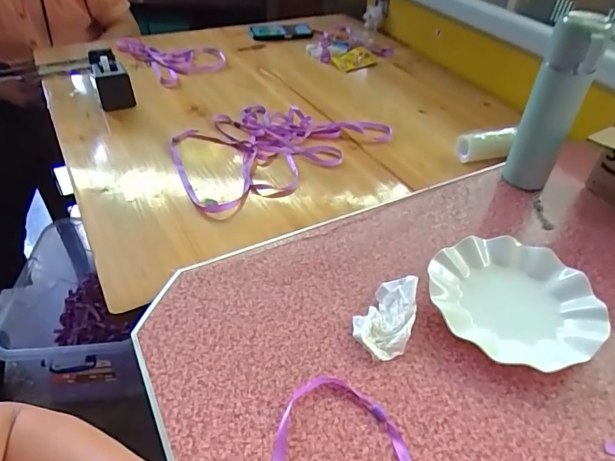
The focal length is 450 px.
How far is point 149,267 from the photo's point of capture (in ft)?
1.901

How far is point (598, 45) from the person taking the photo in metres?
0.498

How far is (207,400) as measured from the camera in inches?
16.53

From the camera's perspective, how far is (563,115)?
0.598 m

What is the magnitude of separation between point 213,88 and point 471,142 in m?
0.536

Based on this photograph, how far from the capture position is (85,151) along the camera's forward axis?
31.76 inches

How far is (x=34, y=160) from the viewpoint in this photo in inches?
52.00

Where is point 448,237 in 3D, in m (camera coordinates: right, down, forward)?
(0.189, 0.009, 0.594)

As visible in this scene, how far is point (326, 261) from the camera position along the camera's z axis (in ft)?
1.820

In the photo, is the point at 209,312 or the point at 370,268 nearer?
the point at 209,312

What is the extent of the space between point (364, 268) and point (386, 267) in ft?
0.088

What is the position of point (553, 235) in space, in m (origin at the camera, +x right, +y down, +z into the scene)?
(0.333, 0.007, 0.596)

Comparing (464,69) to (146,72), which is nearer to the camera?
(146,72)

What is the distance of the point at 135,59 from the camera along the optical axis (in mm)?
1092

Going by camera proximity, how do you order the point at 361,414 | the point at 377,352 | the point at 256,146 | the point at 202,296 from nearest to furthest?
the point at 361,414
the point at 377,352
the point at 202,296
the point at 256,146

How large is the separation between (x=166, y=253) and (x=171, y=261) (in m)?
0.019

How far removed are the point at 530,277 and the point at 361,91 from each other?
68.9 cm

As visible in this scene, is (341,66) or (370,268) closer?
(370,268)

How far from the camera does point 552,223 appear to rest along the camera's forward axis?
0.614 meters

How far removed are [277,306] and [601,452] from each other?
33.4 cm

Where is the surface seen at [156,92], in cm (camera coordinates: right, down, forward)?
(-33.2, -30.3, 101.3)

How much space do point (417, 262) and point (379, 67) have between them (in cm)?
66.2

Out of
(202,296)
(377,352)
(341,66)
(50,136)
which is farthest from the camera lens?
(50,136)
